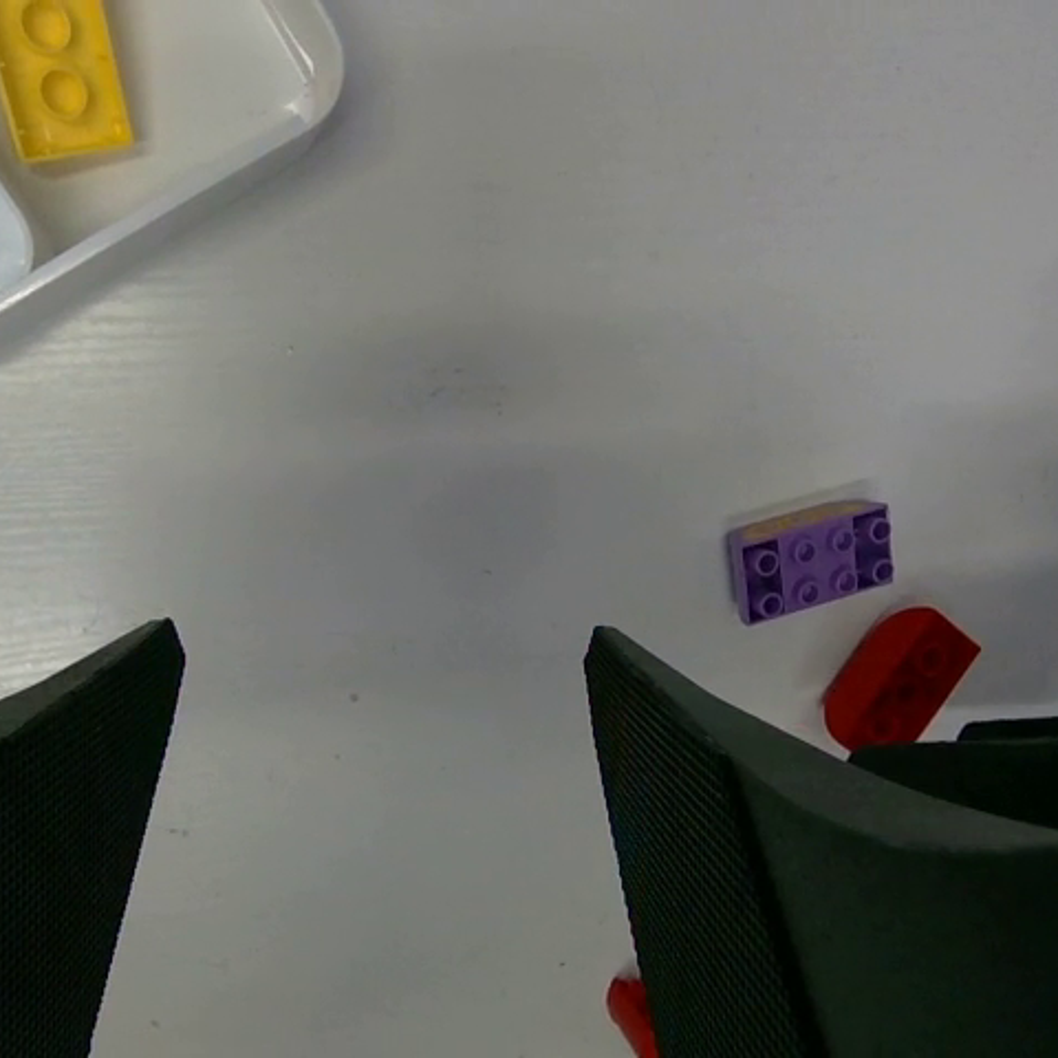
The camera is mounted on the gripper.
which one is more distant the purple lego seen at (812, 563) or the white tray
purple lego
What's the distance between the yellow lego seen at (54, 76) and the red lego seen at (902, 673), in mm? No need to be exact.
348
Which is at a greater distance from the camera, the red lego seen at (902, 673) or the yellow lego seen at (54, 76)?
red lego
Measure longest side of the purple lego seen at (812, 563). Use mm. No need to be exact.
62
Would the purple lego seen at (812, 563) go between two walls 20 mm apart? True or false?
False.
